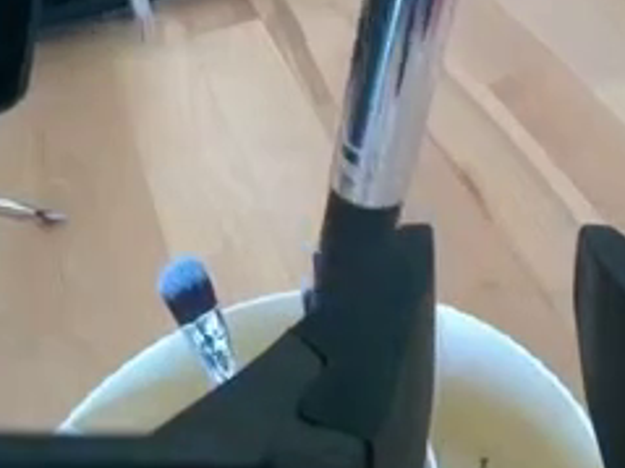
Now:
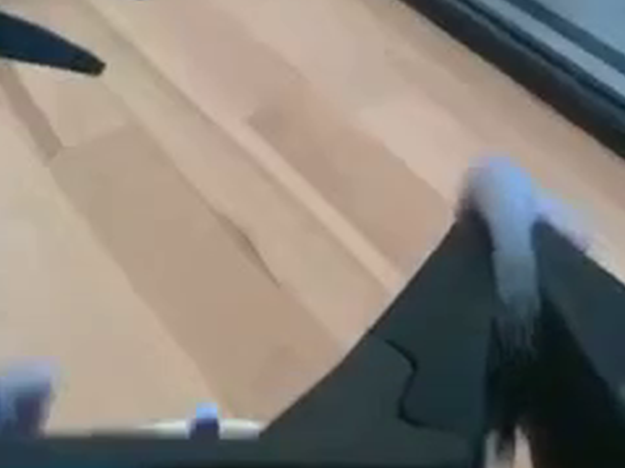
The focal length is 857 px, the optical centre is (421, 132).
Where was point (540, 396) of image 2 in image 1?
on the gripper
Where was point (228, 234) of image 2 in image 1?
[459, 181]
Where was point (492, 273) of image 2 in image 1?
on the gripper
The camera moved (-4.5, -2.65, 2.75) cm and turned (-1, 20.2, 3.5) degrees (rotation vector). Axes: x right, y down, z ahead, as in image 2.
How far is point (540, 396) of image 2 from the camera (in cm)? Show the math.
Match in image 1: it moves with the camera, so can't triangulate
Estimated depth: about 8.9 cm
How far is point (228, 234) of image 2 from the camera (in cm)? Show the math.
Match in image 1: (459, 181)
Lens distortion: small
Without the rotation = (459, 181) rotated by (1, -20.2, -3.5) degrees = (151, 175)
Shift in x = 151 - 228 = -77 px
Pixels from centre = 151 - 421 = -270 px
Depth = (focal length * move right - pixels from centre * move ahead) / shift = (857 * (-4.5) - (-270) * 2.75) / (-77) = (-3856.5 - (-742.5)) / (-77) = -3114 / (-77) = 40.4 cm
